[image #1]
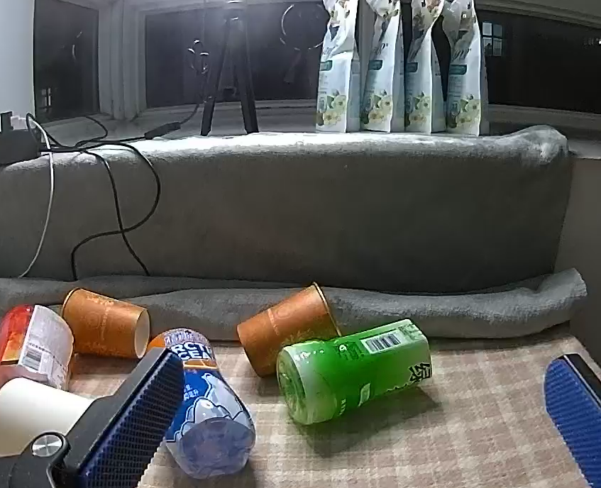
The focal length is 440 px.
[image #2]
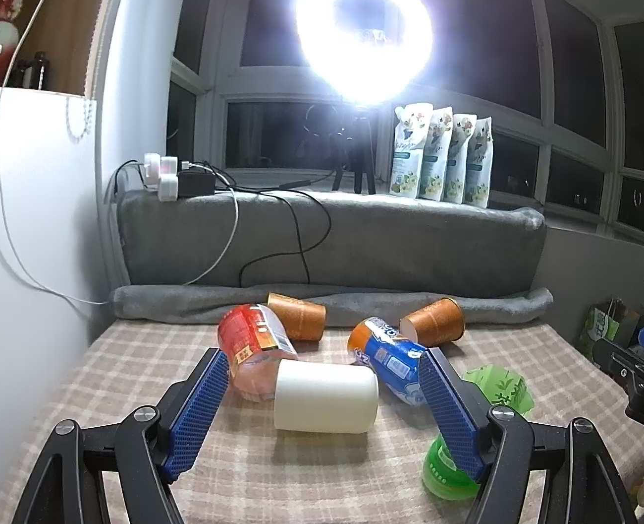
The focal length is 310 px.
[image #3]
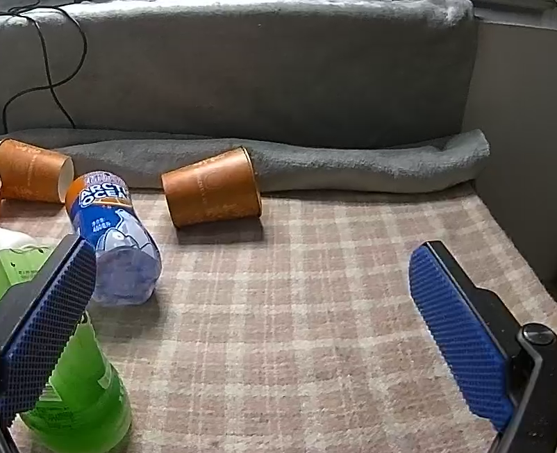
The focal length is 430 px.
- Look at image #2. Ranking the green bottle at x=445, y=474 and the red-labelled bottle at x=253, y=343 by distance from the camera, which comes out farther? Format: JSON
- {"estimate": "red-labelled bottle"}
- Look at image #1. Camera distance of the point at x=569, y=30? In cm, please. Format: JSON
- {"estimate_cm": 99.8}
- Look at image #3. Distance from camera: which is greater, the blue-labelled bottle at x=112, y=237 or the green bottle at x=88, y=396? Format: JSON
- {"estimate": "blue-labelled bottle"}
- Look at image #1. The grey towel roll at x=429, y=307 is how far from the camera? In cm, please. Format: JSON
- {"estimate_cm": 40.2}
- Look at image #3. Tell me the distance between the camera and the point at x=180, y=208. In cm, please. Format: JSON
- {"estimate_cm": 37.1}
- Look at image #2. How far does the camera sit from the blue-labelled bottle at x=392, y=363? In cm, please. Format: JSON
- {"estimate_cm": 31.5}
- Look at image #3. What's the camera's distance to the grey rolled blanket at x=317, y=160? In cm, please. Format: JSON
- {"estimate_cm": 42.7}
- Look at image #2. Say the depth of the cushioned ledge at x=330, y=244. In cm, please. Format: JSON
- {"estimate_cm": 48.0}
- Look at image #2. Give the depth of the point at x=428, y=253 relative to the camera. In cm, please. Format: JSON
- {"estimate_cm": 49.5}
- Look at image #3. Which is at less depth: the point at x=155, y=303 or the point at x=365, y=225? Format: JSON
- {"estimate": "point at x=155, y=303"}
